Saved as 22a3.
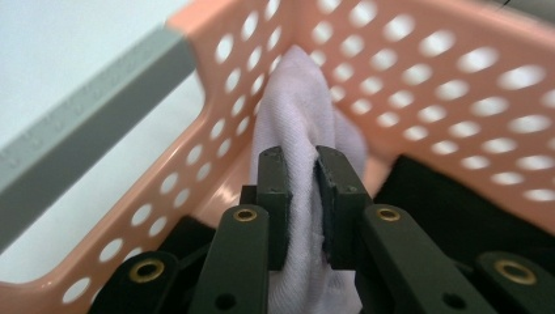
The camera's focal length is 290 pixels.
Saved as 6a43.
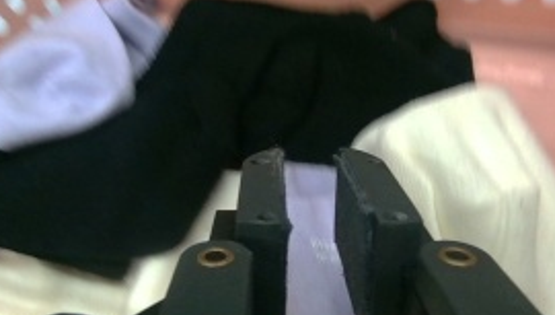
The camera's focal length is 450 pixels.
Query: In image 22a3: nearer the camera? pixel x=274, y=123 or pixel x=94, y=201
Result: pixel x=274, y=123
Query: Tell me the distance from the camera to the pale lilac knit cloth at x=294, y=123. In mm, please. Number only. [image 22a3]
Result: 97
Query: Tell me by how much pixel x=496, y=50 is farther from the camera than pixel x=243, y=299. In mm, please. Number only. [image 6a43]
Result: 126
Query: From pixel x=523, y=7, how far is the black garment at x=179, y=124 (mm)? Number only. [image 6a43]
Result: 147
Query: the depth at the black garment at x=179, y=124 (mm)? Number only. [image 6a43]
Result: 187
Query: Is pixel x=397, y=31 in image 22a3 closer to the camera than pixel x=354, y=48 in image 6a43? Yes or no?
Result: yes
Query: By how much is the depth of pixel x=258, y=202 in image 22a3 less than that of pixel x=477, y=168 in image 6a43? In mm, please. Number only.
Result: 46
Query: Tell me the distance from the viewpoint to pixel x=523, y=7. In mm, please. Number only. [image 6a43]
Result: 180
